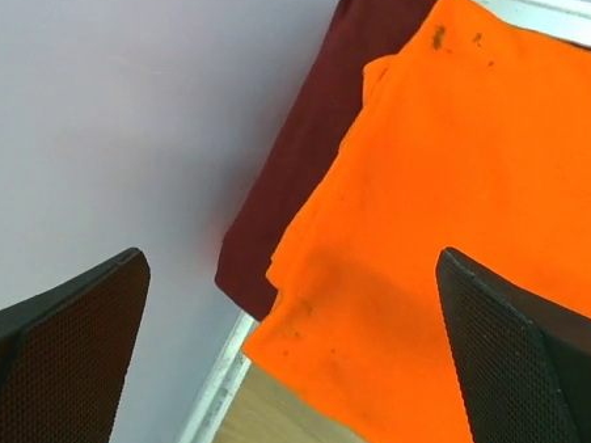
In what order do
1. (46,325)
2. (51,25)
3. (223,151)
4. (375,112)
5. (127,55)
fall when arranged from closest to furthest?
1. (46,325)
2. (51,25)
3. (127,55)
4. (375,112)
5. (223,151)

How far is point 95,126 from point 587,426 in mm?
244

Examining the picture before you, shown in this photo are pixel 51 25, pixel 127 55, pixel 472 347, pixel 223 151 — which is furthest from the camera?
pixel 223 151

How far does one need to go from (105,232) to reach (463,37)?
0.229m

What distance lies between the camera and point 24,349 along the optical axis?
3.51 inches

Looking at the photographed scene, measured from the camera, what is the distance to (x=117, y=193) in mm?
285

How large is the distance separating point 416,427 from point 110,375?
0.182 m

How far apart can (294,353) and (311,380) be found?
1.7cm

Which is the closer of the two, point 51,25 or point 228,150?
point 51,25

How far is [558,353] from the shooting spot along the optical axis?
0.257 ft

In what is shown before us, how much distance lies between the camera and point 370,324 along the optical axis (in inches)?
10.86

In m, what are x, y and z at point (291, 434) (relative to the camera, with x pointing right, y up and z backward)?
(-0.002, -0.138, -0.340)

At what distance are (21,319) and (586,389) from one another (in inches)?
3.67

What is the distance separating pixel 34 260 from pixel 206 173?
0.112 m

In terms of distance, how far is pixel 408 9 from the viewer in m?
0.298

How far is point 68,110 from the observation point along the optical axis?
24.1cm

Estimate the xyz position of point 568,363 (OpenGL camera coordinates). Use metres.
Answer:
(0.040, -0.021, -0.075)

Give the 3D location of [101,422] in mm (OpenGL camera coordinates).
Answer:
(-45, -46, -122)

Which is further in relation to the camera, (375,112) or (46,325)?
(375,112)

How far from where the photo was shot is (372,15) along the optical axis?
0.305 metres

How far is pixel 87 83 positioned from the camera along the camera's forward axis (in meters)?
0.242

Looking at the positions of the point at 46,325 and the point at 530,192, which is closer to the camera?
the point at 46,325

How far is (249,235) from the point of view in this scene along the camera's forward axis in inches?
12.09
